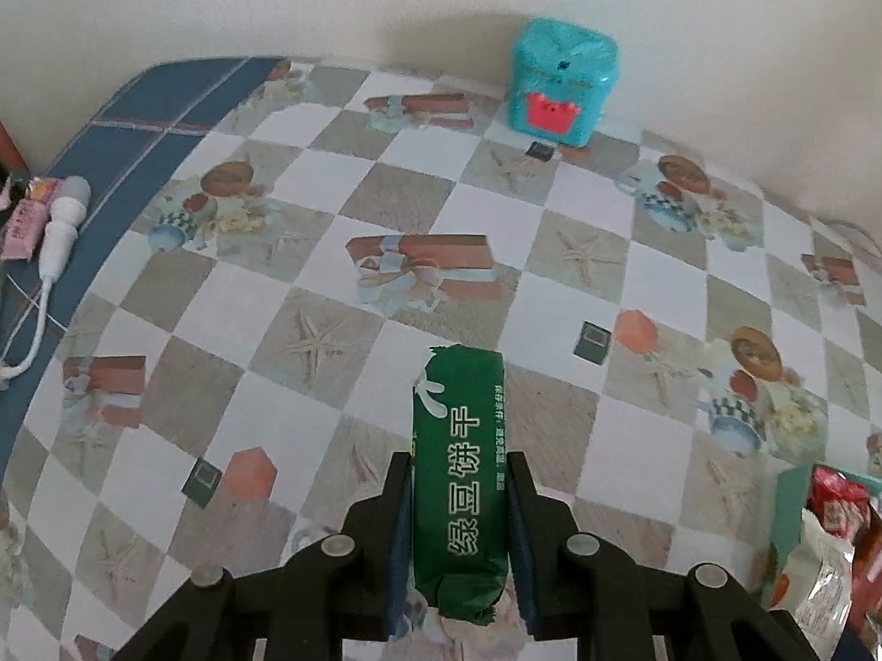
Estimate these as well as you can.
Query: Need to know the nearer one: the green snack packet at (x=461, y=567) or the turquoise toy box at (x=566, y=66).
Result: the green snack packet
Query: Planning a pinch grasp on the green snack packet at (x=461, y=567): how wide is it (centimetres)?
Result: 2.3 cm
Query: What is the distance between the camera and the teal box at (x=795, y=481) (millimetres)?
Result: 197 mm
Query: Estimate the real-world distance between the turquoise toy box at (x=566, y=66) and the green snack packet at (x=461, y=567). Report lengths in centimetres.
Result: 31.3 cm
